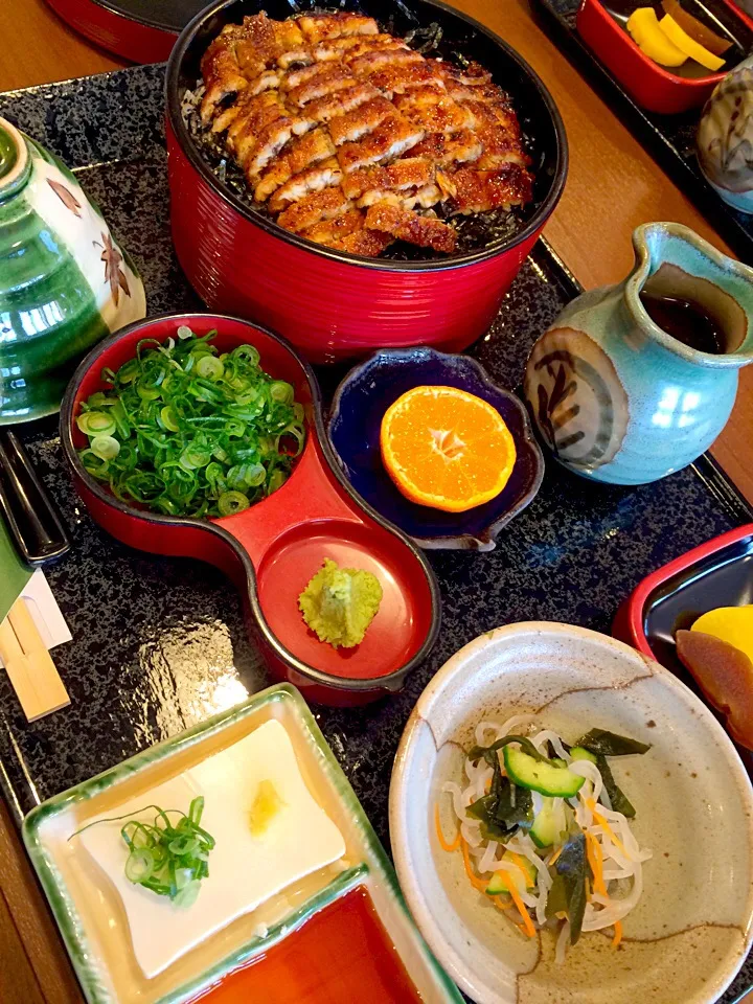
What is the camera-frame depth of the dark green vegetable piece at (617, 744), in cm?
35.4
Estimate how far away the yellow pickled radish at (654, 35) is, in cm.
57.7
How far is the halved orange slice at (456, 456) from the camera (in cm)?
39.8
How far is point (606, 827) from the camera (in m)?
0.338
